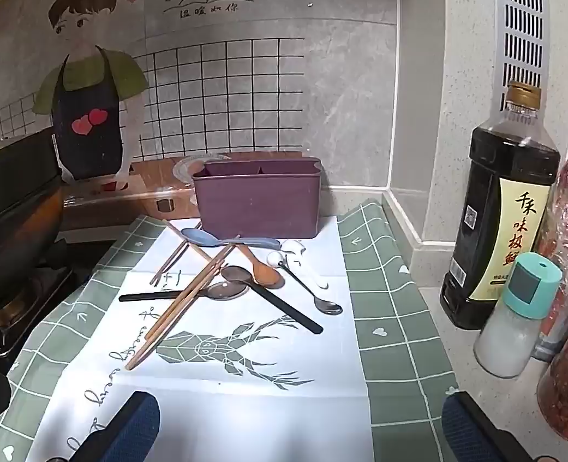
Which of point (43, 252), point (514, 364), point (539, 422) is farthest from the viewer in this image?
point (43, 252)

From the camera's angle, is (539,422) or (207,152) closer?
(539,422)

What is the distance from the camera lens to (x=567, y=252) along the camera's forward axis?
0.218m

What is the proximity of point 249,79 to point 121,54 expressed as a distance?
0.759 ft

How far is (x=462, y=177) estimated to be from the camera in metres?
0.346

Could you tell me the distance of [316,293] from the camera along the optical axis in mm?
388

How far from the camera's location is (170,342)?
1.054 ft

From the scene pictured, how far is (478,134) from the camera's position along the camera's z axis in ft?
0.874

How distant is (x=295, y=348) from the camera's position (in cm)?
30.9

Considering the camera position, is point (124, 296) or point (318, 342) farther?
point (124, 296)

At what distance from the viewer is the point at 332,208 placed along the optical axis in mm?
571

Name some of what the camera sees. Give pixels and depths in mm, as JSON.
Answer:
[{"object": "small steel spoon", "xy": [329, 306], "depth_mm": 366}, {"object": "purple utensil holder", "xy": [258, 197], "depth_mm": 483}, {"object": "salt shaker", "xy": [517, 314], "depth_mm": 232}, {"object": "wooden spoon", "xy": [266, 274], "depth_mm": 410}, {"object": "soy sauce bottle", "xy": [502, 209], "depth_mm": 257}, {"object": "blue spoon", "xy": [202, 236], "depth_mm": 505}]

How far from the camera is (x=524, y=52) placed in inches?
10.48

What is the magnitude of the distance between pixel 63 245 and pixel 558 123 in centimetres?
69.8

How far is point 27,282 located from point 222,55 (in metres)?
0.461

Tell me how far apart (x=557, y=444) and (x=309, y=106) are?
540mm

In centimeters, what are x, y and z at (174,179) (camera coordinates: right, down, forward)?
(-19.4, -9.6, 57.5)

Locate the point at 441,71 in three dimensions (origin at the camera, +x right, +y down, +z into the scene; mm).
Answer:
(161, -180, 305)
